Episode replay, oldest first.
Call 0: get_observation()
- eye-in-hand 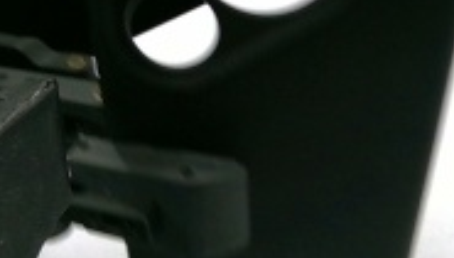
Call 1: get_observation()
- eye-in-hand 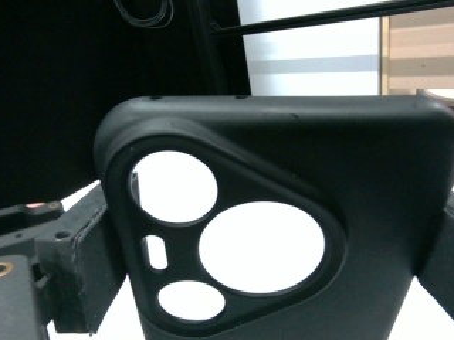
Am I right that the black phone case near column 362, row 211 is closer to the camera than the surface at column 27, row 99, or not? yes
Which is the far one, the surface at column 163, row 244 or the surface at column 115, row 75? The surface at column 115, row 75 sits farther back.
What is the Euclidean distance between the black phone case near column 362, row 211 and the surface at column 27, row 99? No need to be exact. Just about 54 in.
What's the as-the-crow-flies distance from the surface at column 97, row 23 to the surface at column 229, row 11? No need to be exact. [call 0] roughly 1 in
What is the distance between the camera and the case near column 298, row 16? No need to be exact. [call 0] Its depth is about 4 in.
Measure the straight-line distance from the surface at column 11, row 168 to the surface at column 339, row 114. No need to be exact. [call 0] 2 in
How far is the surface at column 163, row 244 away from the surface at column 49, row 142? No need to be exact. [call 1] Approximately 54 in.
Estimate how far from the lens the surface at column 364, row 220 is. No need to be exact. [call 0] Approximately 5 in.
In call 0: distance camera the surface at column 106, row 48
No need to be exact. 4 in from the camera.
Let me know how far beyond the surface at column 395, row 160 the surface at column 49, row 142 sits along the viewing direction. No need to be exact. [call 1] 46 in, approximately.
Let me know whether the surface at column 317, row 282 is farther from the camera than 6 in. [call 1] no
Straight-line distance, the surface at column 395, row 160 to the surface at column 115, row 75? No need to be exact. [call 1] Estimated: 58 in.
